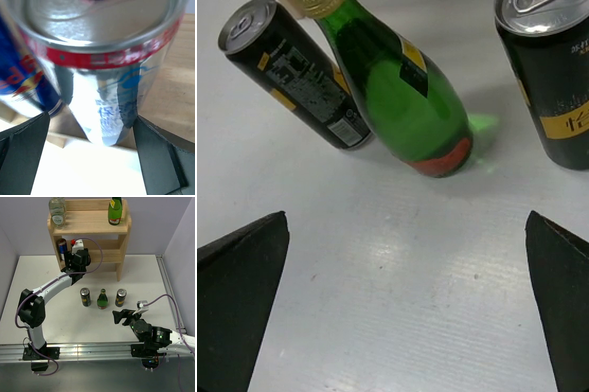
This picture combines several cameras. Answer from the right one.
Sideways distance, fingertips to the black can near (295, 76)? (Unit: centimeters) 9.2 centimeters to the left
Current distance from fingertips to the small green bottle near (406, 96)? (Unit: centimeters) 13.5 centimeters
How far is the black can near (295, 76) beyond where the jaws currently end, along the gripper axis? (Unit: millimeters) 180 millimeters
